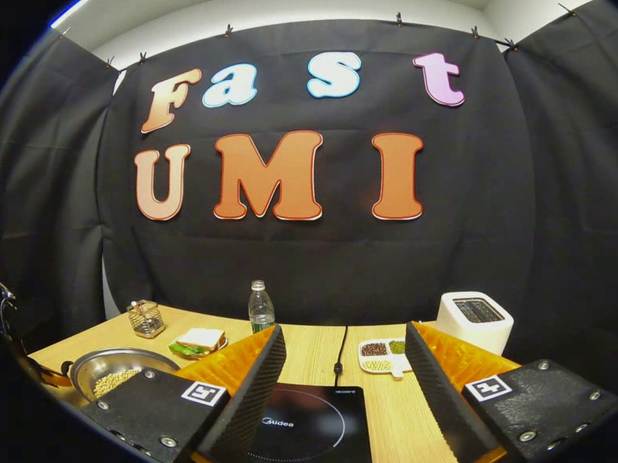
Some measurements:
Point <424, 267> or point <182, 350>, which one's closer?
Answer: Point <182, 350>.
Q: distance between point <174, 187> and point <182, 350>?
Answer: About 62.9 cm.
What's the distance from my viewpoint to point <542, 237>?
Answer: About 60.1 cm.
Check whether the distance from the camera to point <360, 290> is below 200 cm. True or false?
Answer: True.
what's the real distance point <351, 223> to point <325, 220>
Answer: About 8.1 cm.
